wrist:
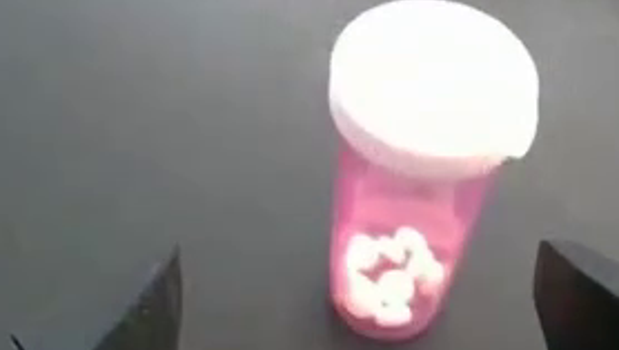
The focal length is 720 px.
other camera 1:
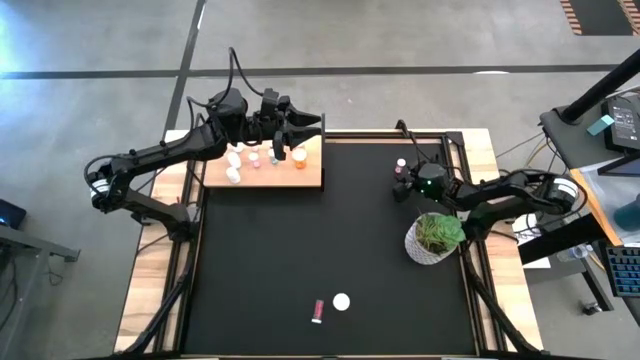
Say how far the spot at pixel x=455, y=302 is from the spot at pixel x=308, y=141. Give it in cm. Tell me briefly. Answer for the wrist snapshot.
Best guess: 5.1 cm.

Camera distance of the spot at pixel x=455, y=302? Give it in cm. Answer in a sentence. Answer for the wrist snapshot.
The spot at pixel x=455, y=302 sits about 14.8 cm away.

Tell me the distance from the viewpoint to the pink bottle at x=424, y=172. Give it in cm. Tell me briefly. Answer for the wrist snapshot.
8.9 cm from the camera.

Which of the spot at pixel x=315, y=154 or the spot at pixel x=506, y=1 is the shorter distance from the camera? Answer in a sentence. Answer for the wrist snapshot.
The spot at pixel x=315, y=154 is closest.

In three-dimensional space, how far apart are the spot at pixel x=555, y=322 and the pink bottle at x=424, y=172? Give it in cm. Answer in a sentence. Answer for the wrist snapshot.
It comes to 3.0 cm.

